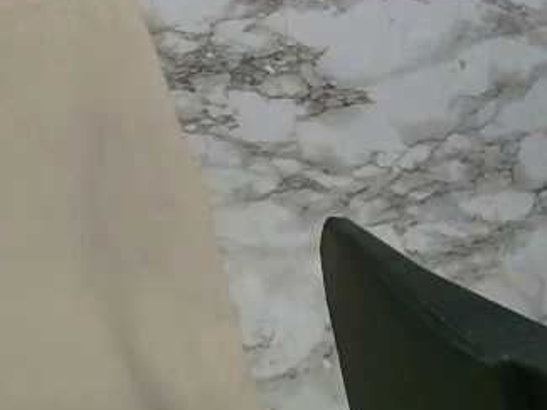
[request] depth from camera for the spot at (349, 84)
In inches, please.
[reply] 21.3
[request] Say the depth of the spot at (445, 36). In inches, please.
[reply] 23.4
[request] Measure how far the spot at (537, 266) and the spot at (32, 86) are from each other. In inches, please.
[reply] 16.9
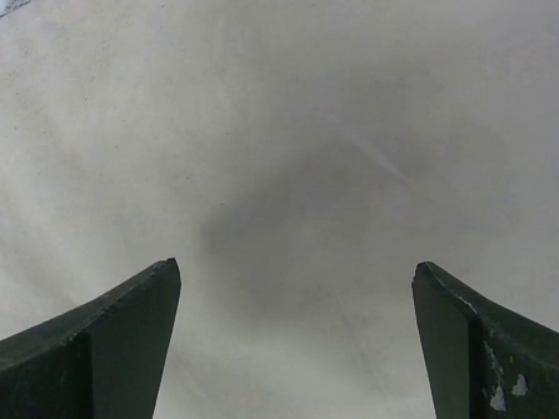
[request] depth from camera for the spot at (494, 206)
In inches, please.
[reply] 6.3
[request] Say the depth of the spot at (280, 11). In inches, please.
[reply] 5.9
[request] Measure how far the spot at (280, 11) and the spot at (367, 264) are from each other. In inches, please.
[reply] 3.5
